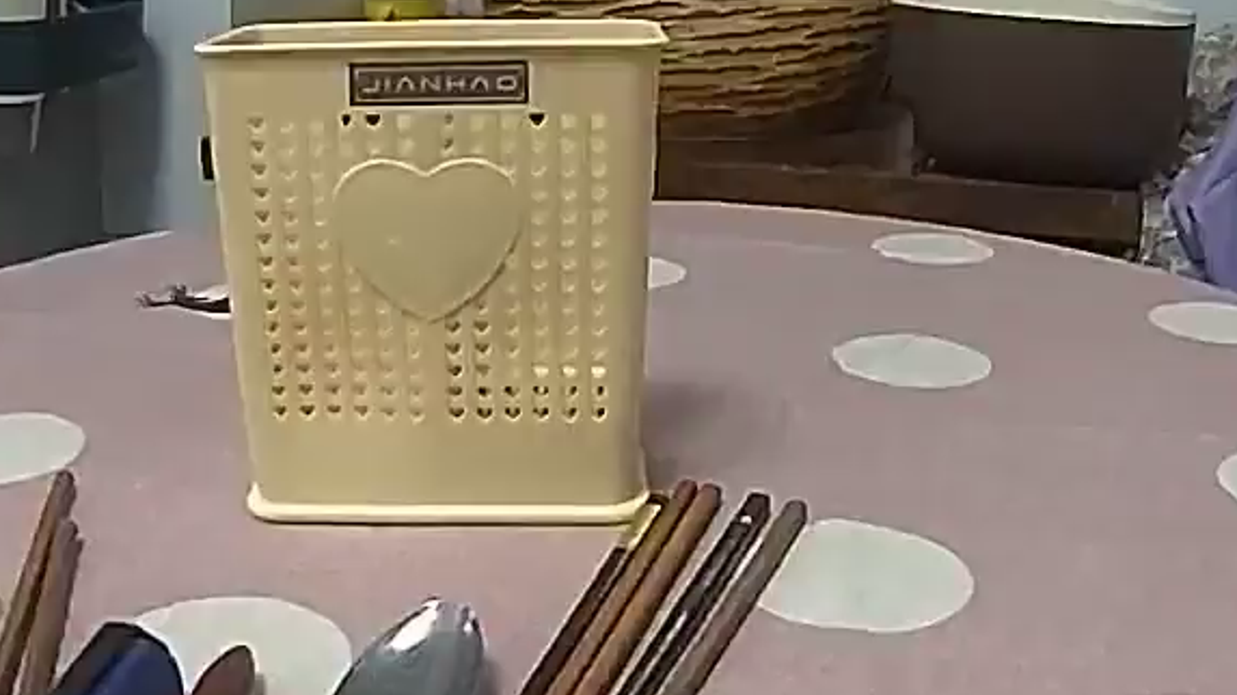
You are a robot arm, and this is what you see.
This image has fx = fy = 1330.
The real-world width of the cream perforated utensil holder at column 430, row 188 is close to 5.2 in.
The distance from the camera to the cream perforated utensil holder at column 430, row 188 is 15.3 in.
